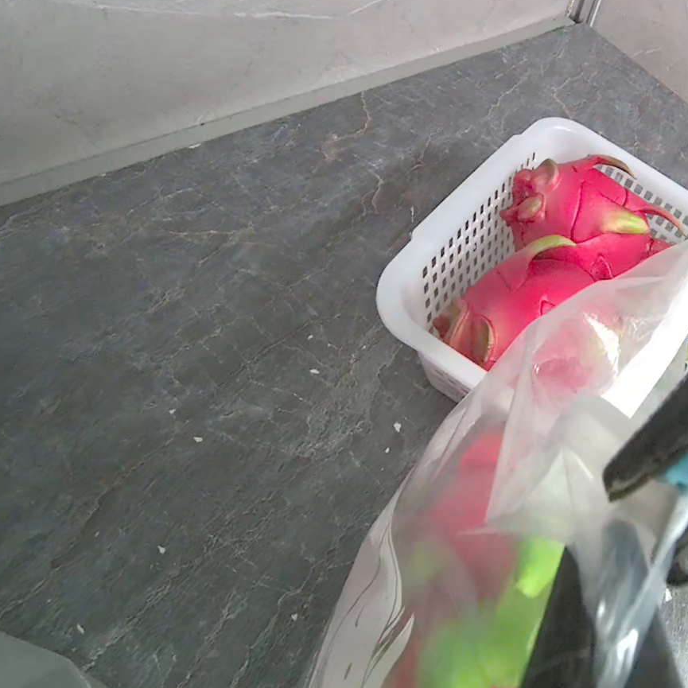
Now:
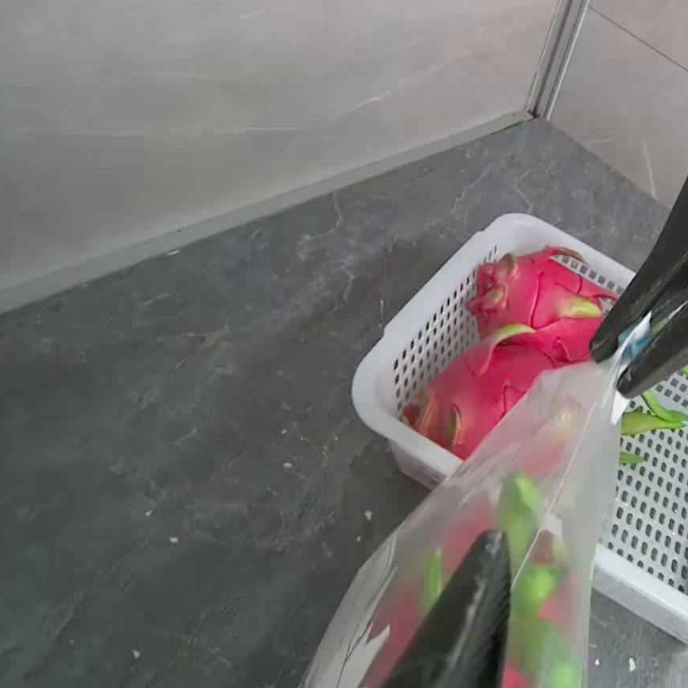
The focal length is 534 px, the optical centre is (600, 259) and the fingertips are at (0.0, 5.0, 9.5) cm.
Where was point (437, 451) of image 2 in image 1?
[468, 366]
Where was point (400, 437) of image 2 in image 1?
[429, 350]
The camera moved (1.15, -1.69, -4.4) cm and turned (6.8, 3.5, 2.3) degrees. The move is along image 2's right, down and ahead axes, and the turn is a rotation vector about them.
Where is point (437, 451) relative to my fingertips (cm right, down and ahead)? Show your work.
Match in image 1: (468, 366)
Lens distortion: small
Without the rotation = (468, 366) rotated by (-6.8, -3.5, -2.3) degrees = (434, 443)
Shift in y = 443 − 451 = -8 px, too small to triangulate
Depth by eye ≈ 33.3 cm
Right of the camera ≈ -10.1 cm
Down from the camera ≈ 11.2 cm
Offset = (right, down, depth) − fingertips = (-10.1, 11.2, 33.3) − (0.0, 5.0, 9.5) = (-10.1, 6.2, 23.8) cm
Would closing now pinch that exact spot? no
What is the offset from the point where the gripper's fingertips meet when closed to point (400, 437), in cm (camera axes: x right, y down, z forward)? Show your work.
Match in image 1: (429, 350)
Lens distortion: small, but non-square pixels can throw off triangulation
Depth by eye ≈ 32.9 cm
Right of the camera ≈ -12.3 cm
Down from the camera ≈ 10.3 cm
Offset = (right, down, depth) − fingertips = (-12.3, 10.3, 32.9) − (0.0, 5.0, 9.5) = (-12.3, 5.3, 23.4) cm
Would closing now pinch that exact spot? no
